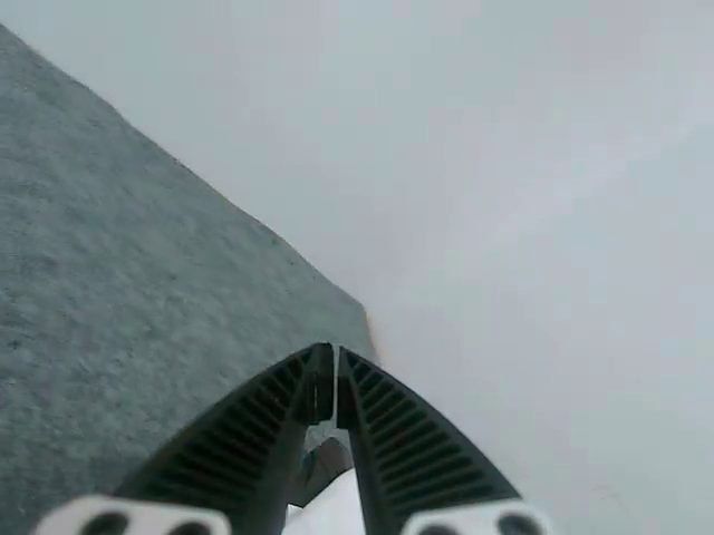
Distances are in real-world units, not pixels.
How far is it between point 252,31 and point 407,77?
5.68 inches

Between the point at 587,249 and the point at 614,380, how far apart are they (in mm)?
137

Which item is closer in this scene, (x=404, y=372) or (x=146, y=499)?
(x=146, y=499)

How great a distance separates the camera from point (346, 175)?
545mm

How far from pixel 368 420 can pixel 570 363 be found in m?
0.472

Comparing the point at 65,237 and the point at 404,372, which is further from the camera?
the point at 404,372

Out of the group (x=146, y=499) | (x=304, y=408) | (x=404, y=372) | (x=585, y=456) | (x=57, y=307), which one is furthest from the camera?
(x=404, y=372)

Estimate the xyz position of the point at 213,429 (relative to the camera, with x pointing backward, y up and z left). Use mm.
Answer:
(-93, -30, 28)

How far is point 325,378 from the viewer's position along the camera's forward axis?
4.84 inches

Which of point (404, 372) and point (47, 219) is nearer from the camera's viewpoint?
point (47, 219)

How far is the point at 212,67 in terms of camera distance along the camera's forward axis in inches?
17.23

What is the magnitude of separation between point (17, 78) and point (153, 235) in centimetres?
14.2

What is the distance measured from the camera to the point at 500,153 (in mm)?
551

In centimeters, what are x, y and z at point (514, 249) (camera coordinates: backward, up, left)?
(-59.1, 2.2, -17.3)

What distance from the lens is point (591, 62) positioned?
0.485 meters

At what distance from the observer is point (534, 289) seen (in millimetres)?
564

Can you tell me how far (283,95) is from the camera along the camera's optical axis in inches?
18.40

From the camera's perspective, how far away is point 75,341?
28.4 centimetres

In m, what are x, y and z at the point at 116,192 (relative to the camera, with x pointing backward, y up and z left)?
(-0.382, 0.057, 0.189)

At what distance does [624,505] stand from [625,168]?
324mm

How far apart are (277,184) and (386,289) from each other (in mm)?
216

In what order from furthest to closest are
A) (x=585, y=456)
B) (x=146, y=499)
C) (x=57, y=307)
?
(x=585, y=456)
(x=57, y=307)
(x=146, y=499)

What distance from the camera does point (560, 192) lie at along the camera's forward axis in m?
0.558
